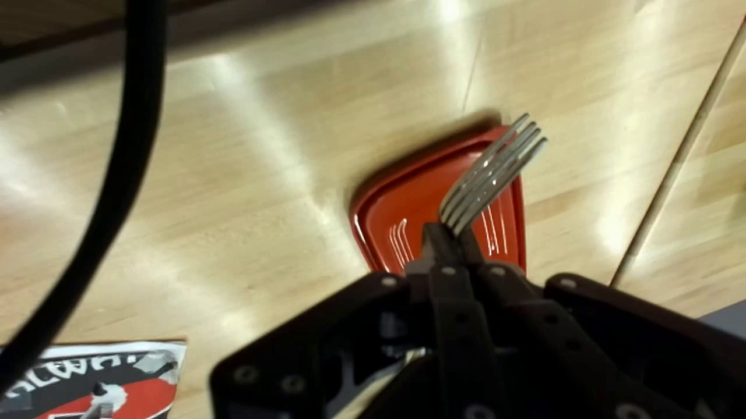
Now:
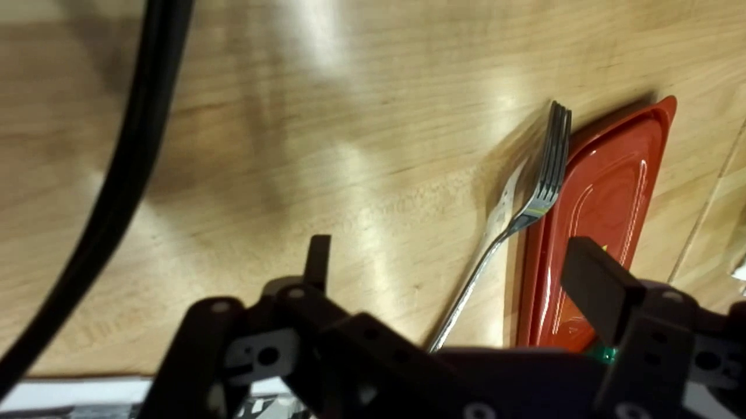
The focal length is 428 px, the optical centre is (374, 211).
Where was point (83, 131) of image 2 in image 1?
out of view
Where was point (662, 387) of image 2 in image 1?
on the gripper
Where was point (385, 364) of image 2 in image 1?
on the gripper
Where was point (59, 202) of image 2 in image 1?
out of view
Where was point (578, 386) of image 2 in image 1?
on the gripper
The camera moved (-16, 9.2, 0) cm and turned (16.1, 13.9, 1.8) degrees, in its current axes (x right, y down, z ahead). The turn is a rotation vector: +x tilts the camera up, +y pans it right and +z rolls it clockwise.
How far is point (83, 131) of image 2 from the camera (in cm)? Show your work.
In image 1: out of view, so can't triangulate
Estimated depth ≈ 12.6 cm
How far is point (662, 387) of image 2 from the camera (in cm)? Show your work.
In image 1: it moves with the camera, so can't triangulate
Estimated depth ≈ 7.6 cm
